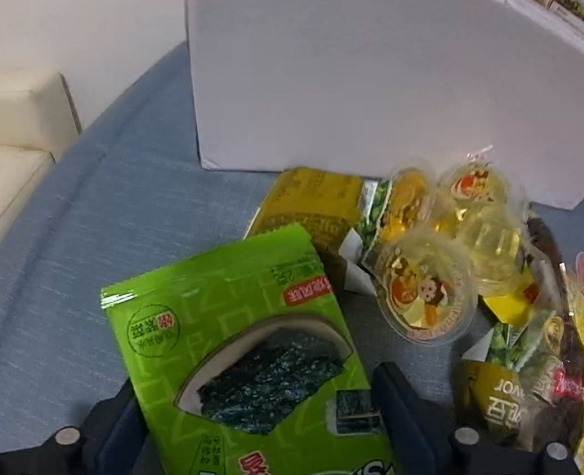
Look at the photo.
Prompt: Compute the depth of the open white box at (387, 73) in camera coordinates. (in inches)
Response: Somewhere near 5.3 in.

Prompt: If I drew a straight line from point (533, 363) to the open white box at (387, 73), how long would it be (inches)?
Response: They're about 5.2 in apart.

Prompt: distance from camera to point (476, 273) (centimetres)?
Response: Roughly 14.1 cm from the viewpoint.

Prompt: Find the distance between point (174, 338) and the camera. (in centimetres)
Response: It's 9.6 cm away.

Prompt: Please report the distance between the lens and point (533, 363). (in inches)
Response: Its depth is about 4.0 in.

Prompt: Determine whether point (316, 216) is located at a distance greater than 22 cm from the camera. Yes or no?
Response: No.

